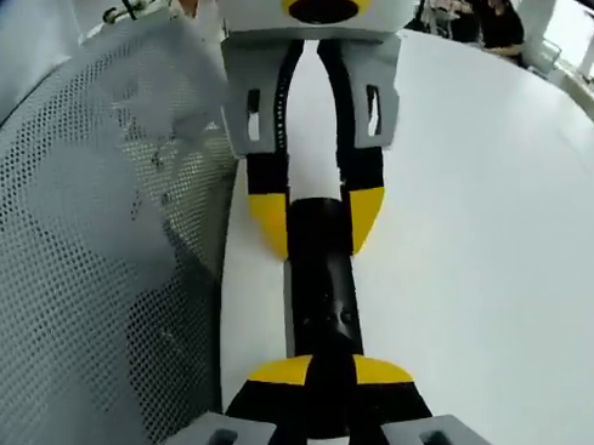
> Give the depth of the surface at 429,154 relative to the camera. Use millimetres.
The estimated depth of the surface at 429,154 from the camera is 219 millimetres.
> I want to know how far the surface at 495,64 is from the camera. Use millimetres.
The distance between the lens and the surface at 495,64 is 451 millimetres.
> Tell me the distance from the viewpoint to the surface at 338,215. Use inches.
The range from the camera to the surface at 338,215 is 6.2 inches.
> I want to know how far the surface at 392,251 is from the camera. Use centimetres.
The surface at 392,251 sits 16.5 centimetres from the camera.
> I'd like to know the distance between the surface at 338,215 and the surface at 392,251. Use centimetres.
Measured in 3D, the distance from the surface at 338,215 to the surface at 392,251 is 4.7 centimetres.
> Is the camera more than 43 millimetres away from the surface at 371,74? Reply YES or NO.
YES
